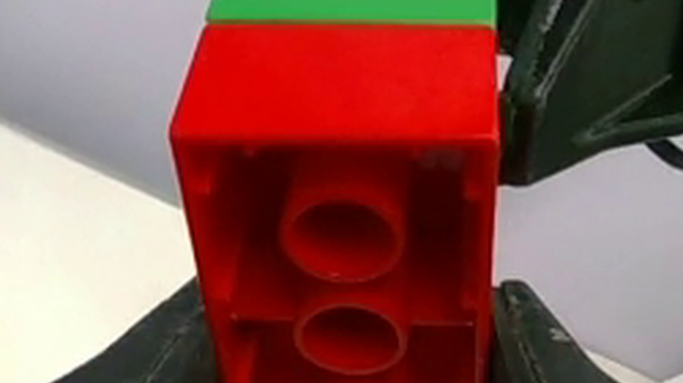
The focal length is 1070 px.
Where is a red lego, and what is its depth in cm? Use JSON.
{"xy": [337, 146], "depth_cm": 9.8}
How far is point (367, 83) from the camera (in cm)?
10.2
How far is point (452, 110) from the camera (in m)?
0.099
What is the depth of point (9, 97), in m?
0.740
